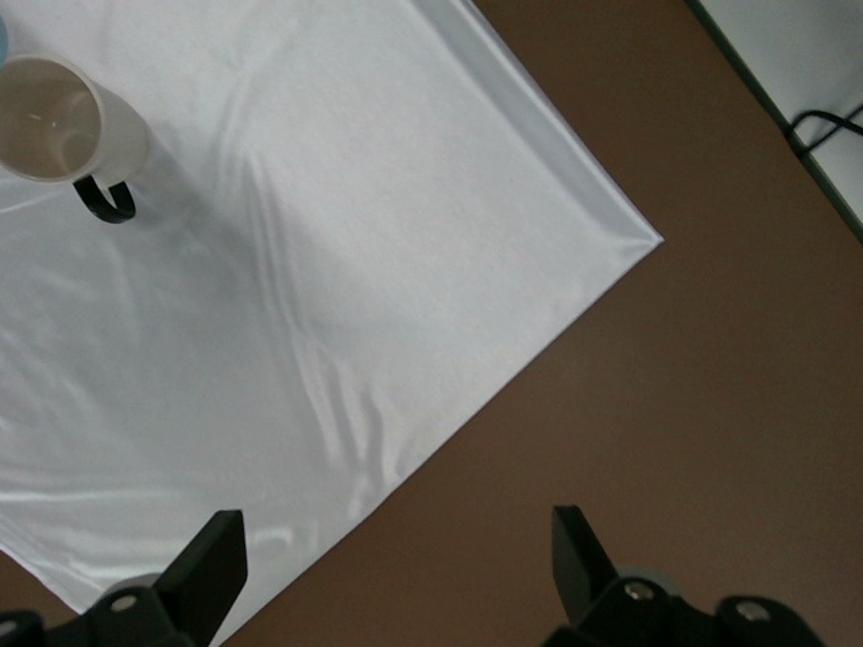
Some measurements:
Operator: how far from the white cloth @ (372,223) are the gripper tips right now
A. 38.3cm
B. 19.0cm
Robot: A
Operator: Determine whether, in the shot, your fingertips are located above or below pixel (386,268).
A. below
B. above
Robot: A
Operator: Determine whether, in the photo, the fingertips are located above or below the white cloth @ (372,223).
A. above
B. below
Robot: B
